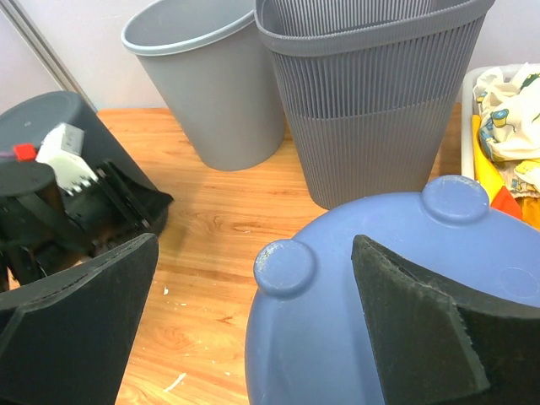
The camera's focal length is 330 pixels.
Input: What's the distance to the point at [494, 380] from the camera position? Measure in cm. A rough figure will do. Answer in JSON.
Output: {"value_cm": 6}
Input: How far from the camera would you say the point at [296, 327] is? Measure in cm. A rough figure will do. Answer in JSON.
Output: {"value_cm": 17}
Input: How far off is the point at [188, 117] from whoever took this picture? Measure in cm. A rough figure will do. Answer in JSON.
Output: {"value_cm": 56}
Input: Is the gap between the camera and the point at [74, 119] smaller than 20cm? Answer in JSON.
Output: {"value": false}
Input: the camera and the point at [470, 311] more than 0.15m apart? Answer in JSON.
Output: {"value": false}
